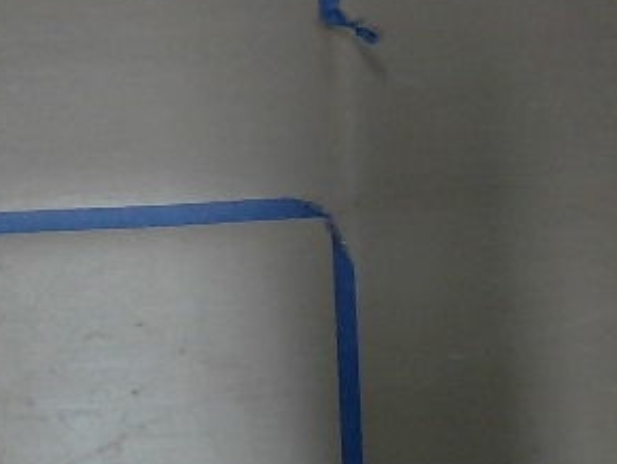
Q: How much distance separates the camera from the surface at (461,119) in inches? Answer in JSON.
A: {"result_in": 17.8}
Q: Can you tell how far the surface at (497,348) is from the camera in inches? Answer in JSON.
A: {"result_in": 18.4}
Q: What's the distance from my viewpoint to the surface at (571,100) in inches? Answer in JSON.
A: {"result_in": 17.9}
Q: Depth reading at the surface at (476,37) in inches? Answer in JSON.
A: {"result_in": 17.7}
